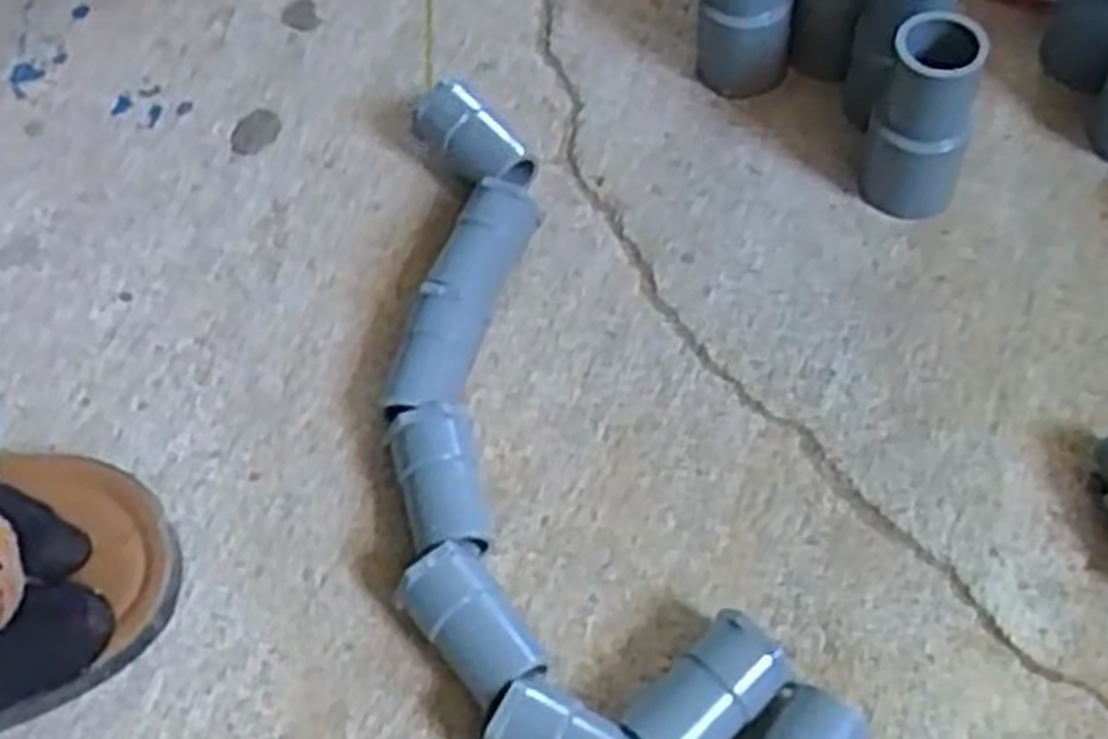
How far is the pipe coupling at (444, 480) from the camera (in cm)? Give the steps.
Opposite edges: (421, 406), (448, 542)
True size ≈ 4.9 cm
Size in the image = sqrt((448 - 421)^2 + (542 - 406)^2) = 139 px
Focal length ≈ 1230 px
Depth = focal length * true size / size in the image = 1230 * 4.9 / 139 = 43.4 cm
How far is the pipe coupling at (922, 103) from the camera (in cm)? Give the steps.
Opposite edges: (955, 11), (894, 218)
True size ≈ 8.6 cm
Size in the image = sqrt((955 - 894)^2 + (218 - 11)^2) = 216 px
Depth = focal length * true size / size in the image = 1230 * 8.6 / 216 = 49.0 cm
